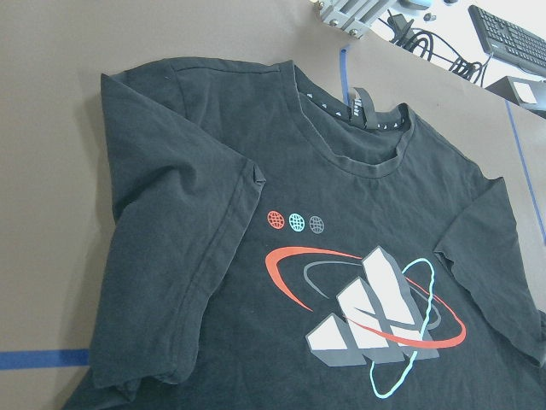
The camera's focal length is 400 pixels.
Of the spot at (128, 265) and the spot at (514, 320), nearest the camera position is the spot at (128, 265).
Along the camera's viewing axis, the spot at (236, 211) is 338 millimetres out.
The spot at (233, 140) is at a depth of 361 millimetres.
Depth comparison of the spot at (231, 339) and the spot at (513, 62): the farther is the spot at (513, 62).
